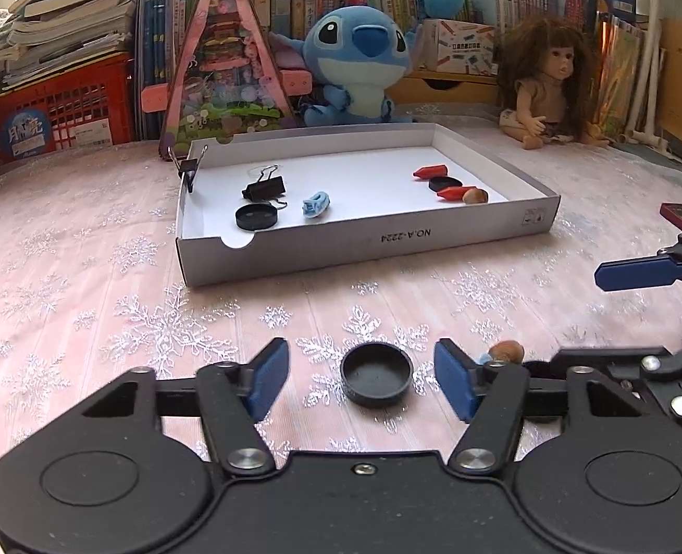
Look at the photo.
the black round cap at (377, 381) camera distance - 7.1 inches
the tablecloth at (106, 298) camera distance - 8.8 inches
distance from camera to the point at (665, 59) - 22.1 inches
estimated depth of the point at (555, 166) - 18.0 inches
